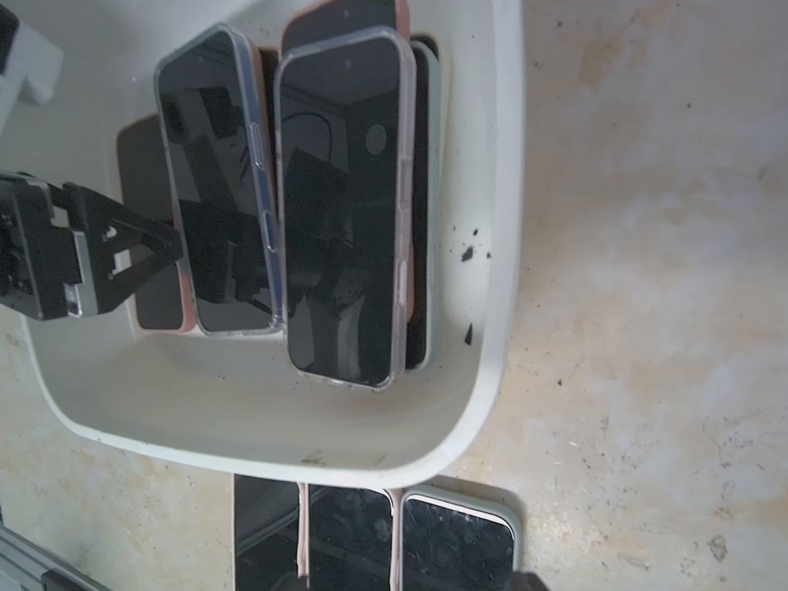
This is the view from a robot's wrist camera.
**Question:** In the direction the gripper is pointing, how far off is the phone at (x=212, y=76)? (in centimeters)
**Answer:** 18.9 centimeters

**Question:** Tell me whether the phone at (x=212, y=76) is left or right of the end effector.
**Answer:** left

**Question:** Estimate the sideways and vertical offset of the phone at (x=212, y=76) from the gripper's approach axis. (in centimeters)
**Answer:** left: 10.9 centimeters / up: 11.8 centimeters

